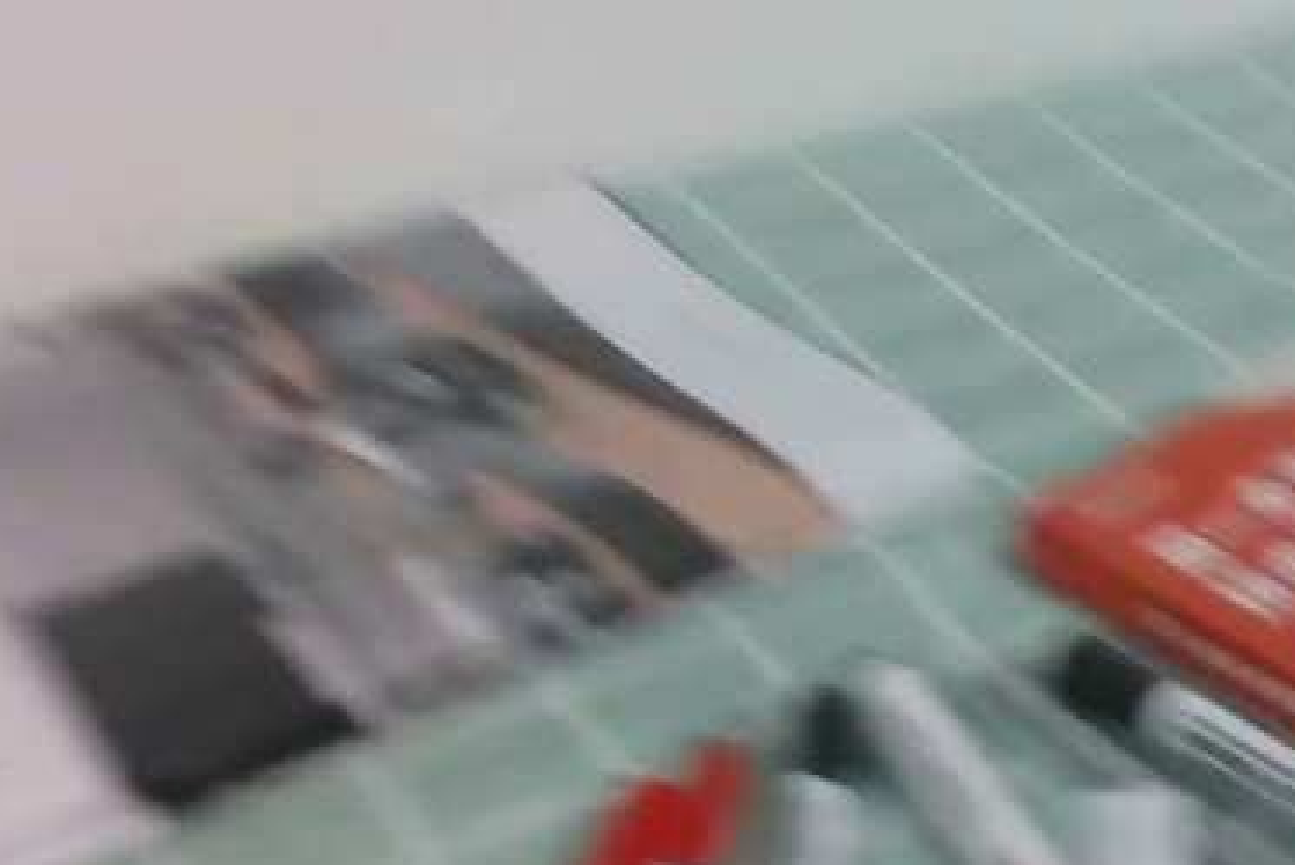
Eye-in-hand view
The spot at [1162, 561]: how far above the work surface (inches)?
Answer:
about 0.7 in
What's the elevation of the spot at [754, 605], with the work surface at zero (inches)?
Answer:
about 0.0 in
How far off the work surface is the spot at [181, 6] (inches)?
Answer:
about 3.4 in
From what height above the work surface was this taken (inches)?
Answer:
about 12.9 in
